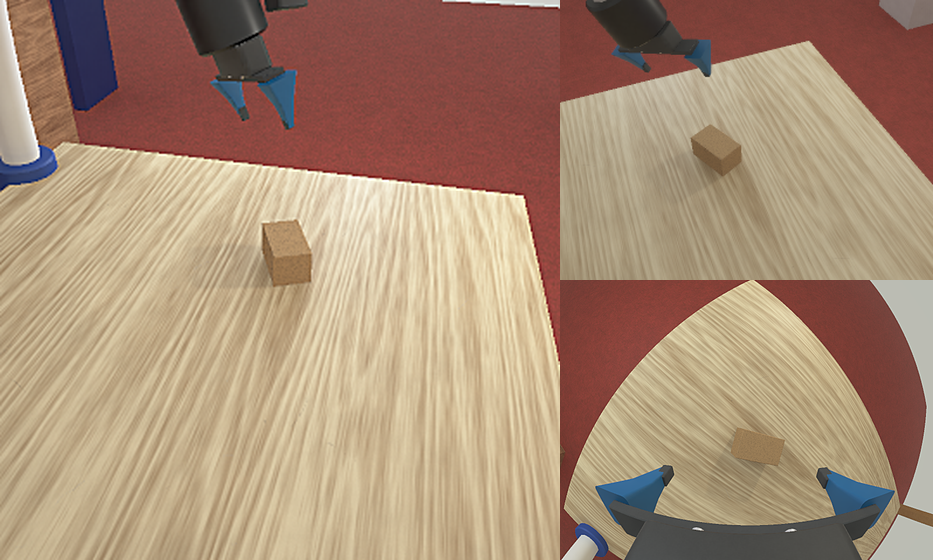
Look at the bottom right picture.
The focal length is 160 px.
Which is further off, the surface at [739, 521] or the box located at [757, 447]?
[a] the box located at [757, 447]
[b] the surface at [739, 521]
b
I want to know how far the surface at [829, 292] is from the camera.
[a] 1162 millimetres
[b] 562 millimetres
a
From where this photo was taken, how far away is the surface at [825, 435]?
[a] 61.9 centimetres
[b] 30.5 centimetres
b
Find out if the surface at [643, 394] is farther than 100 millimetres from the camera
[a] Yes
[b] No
a
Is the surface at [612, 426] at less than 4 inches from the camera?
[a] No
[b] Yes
a
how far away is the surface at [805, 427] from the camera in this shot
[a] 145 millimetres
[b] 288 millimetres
b
